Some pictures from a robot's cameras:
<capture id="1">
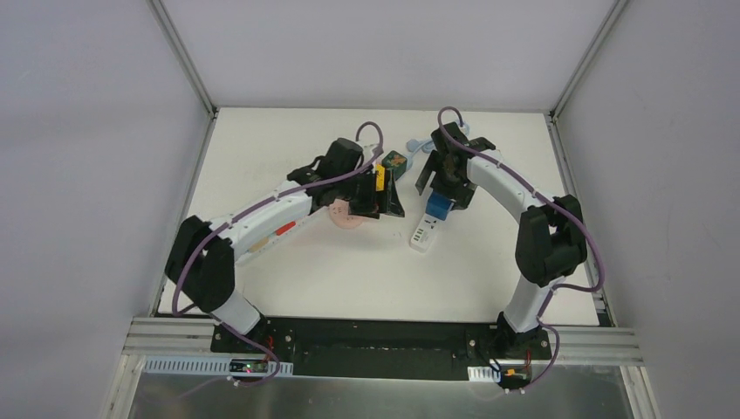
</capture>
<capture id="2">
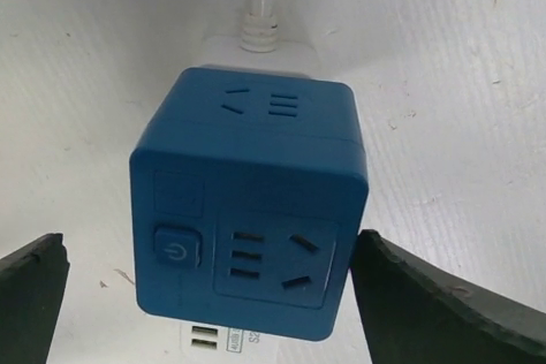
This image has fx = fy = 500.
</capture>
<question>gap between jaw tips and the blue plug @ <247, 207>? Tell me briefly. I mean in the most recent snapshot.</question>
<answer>Looks like 30 mm.</answer>
